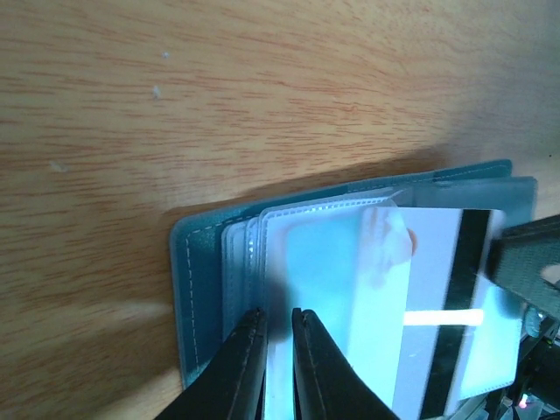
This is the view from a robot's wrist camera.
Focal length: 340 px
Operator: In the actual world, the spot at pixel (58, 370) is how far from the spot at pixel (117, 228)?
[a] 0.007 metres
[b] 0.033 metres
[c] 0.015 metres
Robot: [b] 0.033 metres
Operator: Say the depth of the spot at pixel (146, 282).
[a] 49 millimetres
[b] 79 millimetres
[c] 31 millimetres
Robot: [b] 79 millimetres
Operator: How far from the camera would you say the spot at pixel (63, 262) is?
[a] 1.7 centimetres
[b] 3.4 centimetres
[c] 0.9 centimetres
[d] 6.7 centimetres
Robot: [d] 6.7 centimetres
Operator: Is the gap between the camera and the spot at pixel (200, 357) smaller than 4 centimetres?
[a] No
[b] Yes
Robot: [a] No
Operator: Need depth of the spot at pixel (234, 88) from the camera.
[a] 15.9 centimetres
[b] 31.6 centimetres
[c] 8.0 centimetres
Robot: [c] 8.0 centimetres
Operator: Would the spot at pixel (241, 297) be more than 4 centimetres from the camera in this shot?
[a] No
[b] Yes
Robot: [b] Yes
